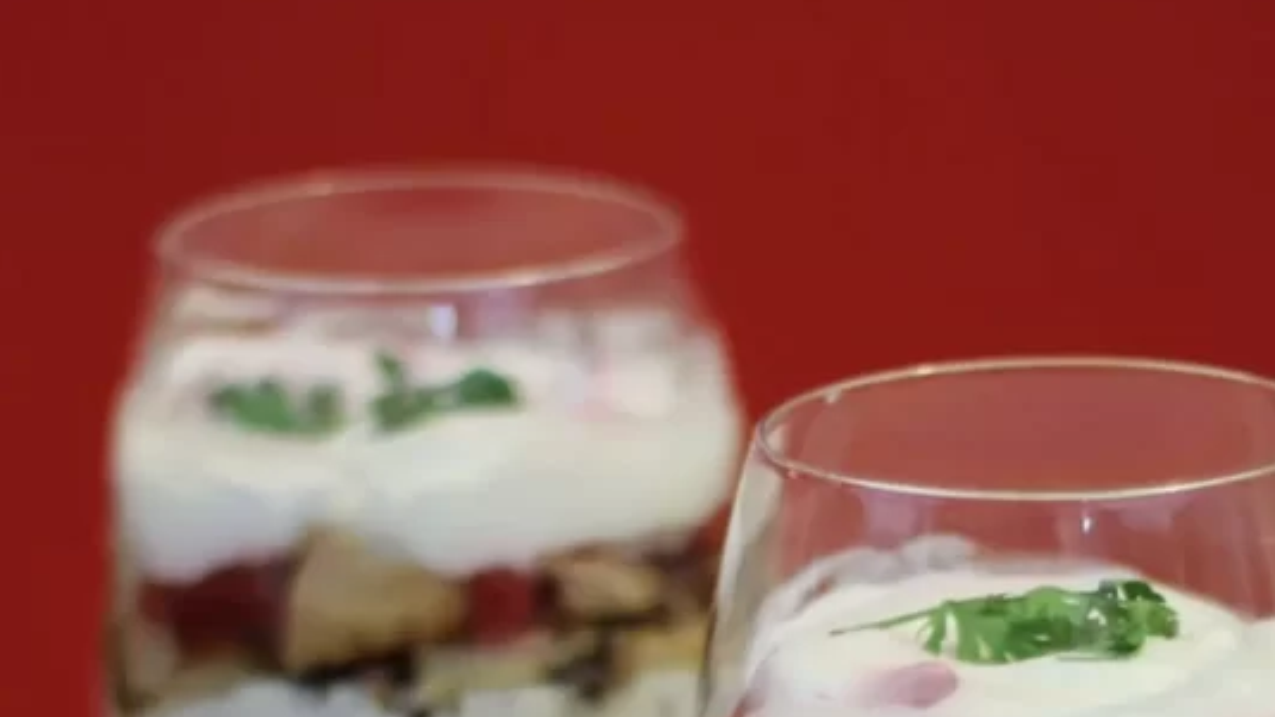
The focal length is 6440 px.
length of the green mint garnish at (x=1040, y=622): 36 millimeters.
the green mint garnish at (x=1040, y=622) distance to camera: 664 millimeters.
